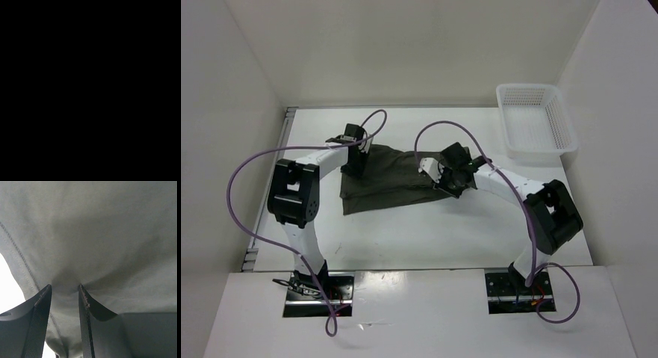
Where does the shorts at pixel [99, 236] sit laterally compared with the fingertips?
3.1 cm right

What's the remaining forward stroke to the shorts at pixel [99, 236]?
1.7 cm

